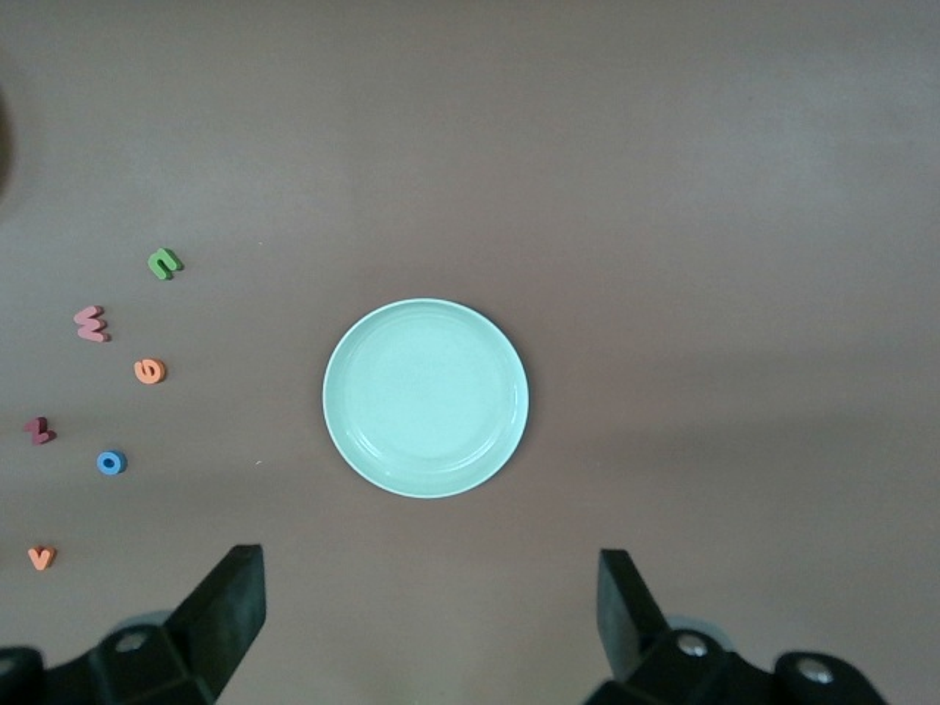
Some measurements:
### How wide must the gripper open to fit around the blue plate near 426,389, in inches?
Around 8 in.

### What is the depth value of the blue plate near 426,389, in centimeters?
Around 56 cm.

